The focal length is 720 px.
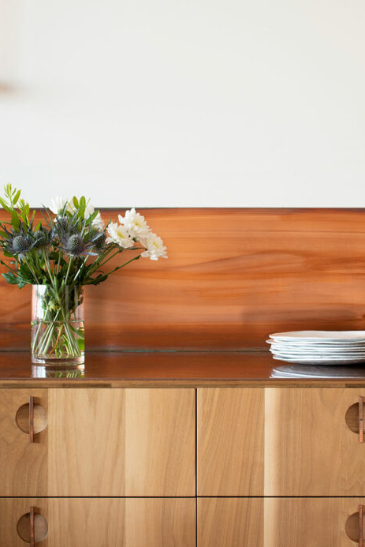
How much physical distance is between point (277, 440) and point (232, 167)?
27.6 inches

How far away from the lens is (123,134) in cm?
178

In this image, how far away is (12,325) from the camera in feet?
5.95

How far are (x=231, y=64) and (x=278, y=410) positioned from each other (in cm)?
87

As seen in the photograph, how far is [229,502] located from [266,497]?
7cm

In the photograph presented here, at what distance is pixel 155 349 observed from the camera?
1792 millimetres

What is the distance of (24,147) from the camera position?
5.87 ft

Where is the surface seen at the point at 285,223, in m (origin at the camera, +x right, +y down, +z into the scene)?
(0.26, -0.12, 1.78)

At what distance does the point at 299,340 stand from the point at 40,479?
1.85 ft

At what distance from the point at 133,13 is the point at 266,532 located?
1.21 metres

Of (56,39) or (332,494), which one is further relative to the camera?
(56,39)

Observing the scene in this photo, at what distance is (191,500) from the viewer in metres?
1.38

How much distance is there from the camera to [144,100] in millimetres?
1773

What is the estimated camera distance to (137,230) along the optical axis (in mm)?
1567

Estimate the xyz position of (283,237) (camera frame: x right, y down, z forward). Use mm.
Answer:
(249, -90, 1782)

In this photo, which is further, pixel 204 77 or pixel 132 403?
pixel 204 77

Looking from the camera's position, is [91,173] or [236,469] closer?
[236,469]

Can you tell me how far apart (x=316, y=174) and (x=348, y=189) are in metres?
0.09

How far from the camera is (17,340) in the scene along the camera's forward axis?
182 centimetres

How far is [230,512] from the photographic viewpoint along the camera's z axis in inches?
54.2

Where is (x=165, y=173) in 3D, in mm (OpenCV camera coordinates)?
(-43, -249, 1783)
